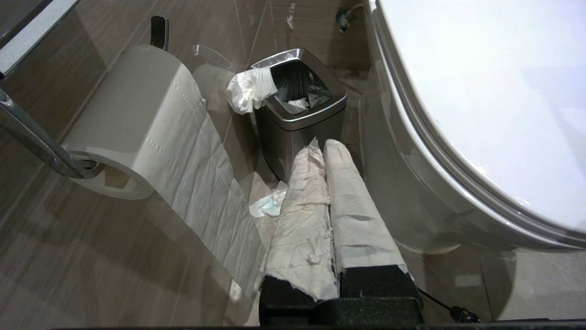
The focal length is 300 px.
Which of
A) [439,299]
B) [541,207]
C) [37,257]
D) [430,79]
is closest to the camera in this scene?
[37,257]

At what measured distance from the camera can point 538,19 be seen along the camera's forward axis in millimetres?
504

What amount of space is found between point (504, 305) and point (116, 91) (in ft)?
2.755

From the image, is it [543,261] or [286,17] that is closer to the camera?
[543,261]

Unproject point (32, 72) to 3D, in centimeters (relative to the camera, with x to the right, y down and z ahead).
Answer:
(-18.1, -6.7, 20.5)

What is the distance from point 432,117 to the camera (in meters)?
0.401

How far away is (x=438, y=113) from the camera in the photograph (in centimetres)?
40.4

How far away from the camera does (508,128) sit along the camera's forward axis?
387 millimetres

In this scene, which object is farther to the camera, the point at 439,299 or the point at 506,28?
the point at 439,299

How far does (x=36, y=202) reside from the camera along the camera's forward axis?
21.1 cm

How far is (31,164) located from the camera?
0.205 metres

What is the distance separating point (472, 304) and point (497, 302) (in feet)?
0.188

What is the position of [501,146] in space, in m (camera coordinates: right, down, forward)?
(0.265, -0.028, 0.373)

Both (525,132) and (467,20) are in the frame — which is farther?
(467,20)

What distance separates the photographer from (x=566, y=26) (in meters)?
0.492

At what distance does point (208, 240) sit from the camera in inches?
12.15

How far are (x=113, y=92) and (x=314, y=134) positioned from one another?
49.7 centimetres

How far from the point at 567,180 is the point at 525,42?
25.9 cm

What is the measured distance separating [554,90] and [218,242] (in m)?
0.505

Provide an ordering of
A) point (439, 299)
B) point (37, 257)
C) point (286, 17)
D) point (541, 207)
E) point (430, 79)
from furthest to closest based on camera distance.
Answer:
point (286, 17) → point (439, 299) → point (430, 79) → point (541, 207) → point (37, 257)

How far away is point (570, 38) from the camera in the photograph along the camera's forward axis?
1.563ft

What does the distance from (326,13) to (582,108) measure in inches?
30.26

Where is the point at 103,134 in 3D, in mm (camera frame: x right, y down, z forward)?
(-115, -21, 179)
